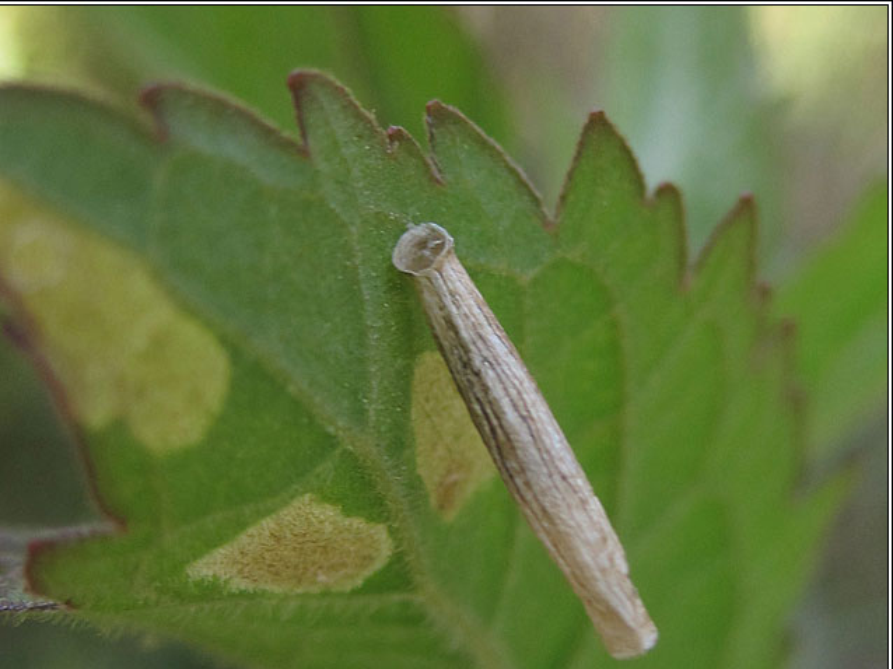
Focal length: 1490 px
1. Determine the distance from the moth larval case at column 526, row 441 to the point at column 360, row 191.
0.007 m
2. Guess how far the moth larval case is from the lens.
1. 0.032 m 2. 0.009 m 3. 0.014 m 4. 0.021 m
1.
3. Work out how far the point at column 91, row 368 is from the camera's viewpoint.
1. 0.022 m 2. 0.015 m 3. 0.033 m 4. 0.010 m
3.
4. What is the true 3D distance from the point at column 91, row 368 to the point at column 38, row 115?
0.006 m
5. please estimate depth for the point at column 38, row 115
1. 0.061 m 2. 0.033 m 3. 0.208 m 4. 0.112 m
2.
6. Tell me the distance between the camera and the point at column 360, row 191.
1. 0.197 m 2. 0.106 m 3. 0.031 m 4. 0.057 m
3.
